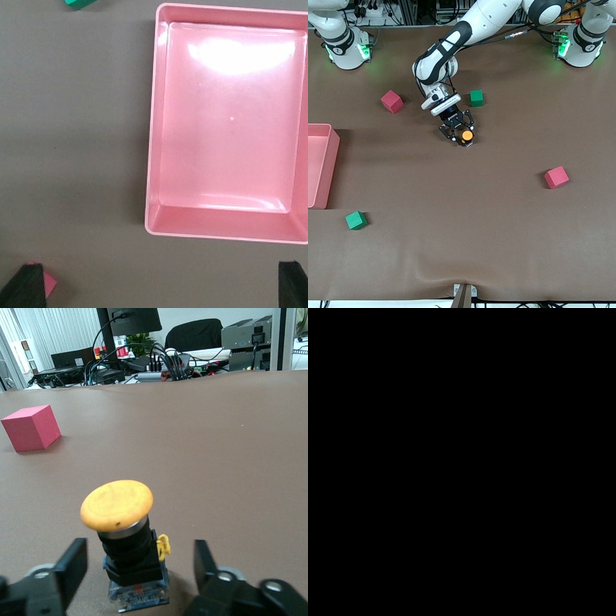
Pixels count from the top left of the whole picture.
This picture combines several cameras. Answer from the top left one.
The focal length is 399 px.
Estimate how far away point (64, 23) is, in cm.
62.6
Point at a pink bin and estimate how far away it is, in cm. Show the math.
Pixel: (155, 123)
Edges: (231, 238), (246, 9)
Size in the image = √((246 - 231)² + (238 - 9)²) = 229 px
Actual size ≈ 32.4 cm
Depth = focal length · actual size / size in the image = 399 · 32.4 / 229 = 56.5 cm
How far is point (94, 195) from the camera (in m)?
0.659
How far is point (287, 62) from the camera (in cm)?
62.6
